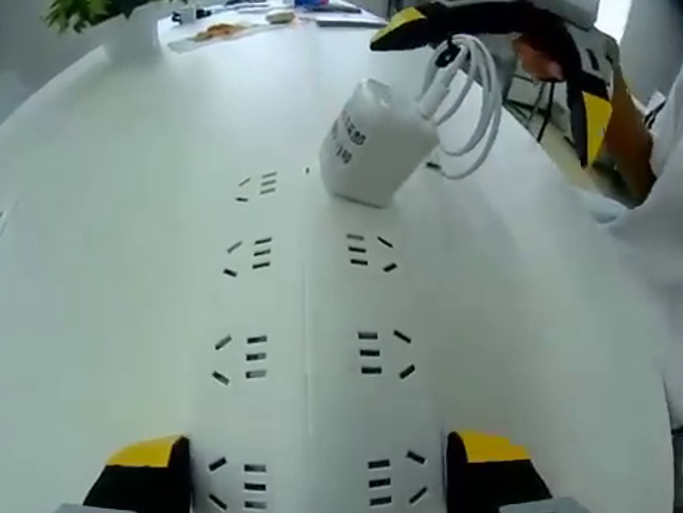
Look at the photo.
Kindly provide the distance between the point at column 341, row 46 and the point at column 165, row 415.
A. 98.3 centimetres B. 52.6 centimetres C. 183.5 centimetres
B. 52.6 centimetres

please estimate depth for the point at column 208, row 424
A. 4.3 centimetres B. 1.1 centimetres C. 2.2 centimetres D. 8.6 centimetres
D. 8.6 centimetres

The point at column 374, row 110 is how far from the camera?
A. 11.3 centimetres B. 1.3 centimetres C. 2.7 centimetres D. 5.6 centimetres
A. 11.3 centimetres

